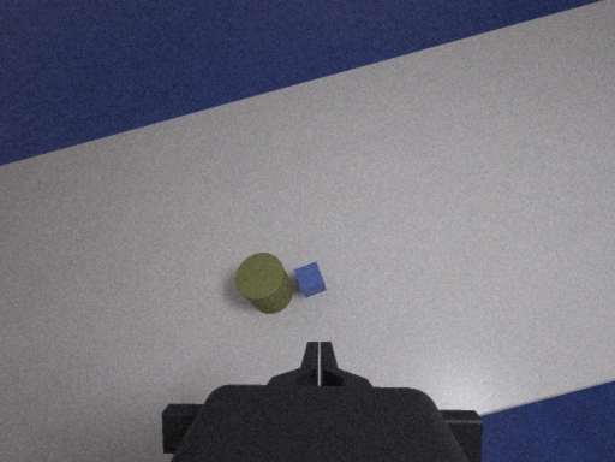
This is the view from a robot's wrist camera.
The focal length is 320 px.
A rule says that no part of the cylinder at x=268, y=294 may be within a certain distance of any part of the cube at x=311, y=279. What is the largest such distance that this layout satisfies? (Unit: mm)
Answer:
10
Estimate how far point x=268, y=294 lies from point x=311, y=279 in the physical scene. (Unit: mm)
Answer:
59
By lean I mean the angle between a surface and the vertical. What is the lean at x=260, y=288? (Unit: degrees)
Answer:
90
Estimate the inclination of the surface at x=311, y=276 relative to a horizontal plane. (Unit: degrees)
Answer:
0
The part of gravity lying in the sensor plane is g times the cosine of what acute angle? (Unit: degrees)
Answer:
59
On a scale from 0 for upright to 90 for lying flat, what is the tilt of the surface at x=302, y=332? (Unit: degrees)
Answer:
90
